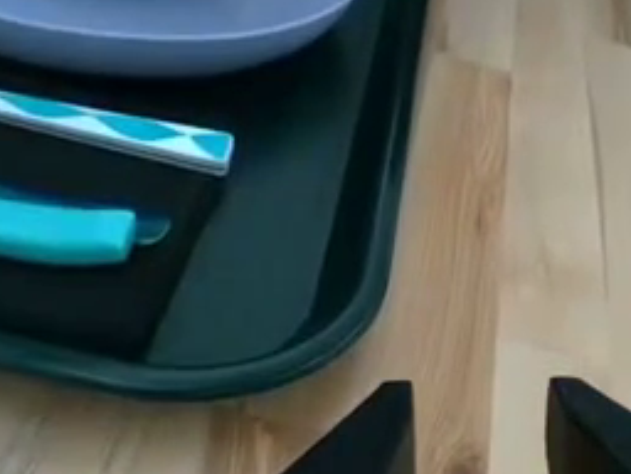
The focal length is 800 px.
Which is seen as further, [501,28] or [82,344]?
[501,28]

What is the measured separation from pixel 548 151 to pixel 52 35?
0.216 meters

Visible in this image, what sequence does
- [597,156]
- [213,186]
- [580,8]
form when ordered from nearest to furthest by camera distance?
[213,186] < [597,156] < [580,8]

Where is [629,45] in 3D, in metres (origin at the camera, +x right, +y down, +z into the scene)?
(0.195, -0.119, 0.480)

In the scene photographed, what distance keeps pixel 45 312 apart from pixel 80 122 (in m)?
0.087

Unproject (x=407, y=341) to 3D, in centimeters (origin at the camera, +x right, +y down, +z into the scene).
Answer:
(3.1, 3.4, 25.9)

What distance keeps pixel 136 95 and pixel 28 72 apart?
3.9cm

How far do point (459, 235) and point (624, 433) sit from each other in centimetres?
23.1

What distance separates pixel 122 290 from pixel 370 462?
16.9 cm

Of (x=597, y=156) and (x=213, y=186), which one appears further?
(x=597, y=156)

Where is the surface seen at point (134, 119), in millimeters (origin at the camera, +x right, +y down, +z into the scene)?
(-62, -40, 291)

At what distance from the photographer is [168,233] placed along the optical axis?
0.258 m

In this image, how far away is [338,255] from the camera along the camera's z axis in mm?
263

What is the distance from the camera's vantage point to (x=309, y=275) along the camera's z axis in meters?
0.260

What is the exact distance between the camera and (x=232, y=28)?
0.357 meters

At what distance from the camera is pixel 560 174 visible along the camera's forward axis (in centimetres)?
35.7

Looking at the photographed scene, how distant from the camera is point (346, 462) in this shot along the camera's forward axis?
7.7 cm

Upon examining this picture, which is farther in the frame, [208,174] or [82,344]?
[208,174]

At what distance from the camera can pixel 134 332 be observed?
226 mm

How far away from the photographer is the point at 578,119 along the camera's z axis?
0.399 m

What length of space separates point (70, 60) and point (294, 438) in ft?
0.555

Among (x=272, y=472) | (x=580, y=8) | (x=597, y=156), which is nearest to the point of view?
(x=272, y=472)

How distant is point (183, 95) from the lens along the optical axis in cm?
32.6
